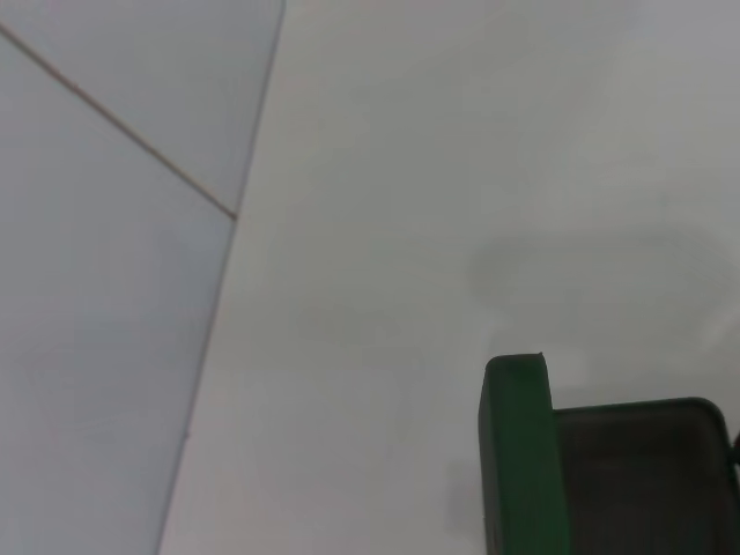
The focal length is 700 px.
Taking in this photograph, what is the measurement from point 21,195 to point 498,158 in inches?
9.29

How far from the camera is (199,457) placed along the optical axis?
0.39 m

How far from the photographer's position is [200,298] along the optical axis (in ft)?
1.38

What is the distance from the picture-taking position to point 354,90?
1.504 feet

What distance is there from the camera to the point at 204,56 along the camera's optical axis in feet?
1.47

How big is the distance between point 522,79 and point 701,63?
0.296 ft

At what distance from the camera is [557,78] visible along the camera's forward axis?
0.38m

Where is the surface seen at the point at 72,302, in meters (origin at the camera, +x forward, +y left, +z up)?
(0.346, 0.141, -0.011)

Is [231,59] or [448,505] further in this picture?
[231,59]

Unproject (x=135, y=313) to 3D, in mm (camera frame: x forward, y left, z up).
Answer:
(379, 121, -18)

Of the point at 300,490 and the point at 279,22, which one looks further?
the point at 279,22

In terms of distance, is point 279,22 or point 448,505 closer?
point 448,505

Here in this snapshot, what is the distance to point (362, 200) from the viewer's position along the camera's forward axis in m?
0.41

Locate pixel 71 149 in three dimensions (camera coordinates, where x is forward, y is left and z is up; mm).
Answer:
(355, 145, 66)

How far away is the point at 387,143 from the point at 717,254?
19.6 cm

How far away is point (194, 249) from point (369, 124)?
5.19 inches

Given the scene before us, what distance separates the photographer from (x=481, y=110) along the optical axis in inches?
15.60

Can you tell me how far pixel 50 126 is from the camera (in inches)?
13.62

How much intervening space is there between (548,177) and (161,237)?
214 mm

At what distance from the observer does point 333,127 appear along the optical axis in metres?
0.45

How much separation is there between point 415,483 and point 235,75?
297mm
